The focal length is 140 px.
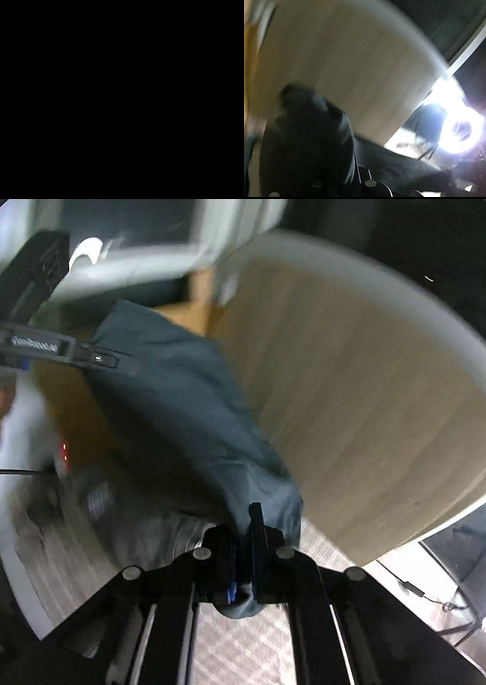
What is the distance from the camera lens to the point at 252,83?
0.324 m

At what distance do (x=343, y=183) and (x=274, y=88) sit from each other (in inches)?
15.39

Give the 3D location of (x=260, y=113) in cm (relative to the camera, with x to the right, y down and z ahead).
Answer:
(-35.8, 4.0, 38.6)

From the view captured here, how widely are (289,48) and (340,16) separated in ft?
0.498

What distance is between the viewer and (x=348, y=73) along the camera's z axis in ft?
1.322

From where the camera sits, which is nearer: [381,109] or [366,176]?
[366,176]

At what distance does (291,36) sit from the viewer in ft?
0.956

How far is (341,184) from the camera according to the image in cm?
7.9

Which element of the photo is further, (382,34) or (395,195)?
(382,34)

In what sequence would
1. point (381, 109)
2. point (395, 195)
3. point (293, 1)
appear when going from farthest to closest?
point (381, 109) → point (293, 1) → point (395, 195)

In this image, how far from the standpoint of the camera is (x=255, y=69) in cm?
30.8

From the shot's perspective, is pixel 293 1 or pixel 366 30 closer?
pixel 293 1

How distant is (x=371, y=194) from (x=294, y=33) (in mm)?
358

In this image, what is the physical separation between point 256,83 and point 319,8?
283 mm

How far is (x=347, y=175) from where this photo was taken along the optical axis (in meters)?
0.084

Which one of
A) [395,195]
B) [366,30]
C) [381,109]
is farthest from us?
[381,109]

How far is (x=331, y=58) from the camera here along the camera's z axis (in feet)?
1.185

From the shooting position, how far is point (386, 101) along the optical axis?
512 mm

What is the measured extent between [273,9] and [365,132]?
0.554 m

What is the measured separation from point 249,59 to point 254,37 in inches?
2.60

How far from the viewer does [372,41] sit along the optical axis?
366 mm

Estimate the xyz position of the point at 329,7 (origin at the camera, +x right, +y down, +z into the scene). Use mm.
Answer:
(-77, -223, 282)

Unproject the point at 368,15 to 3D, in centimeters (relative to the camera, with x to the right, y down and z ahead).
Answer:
(1.7, -22.0, 32.5)
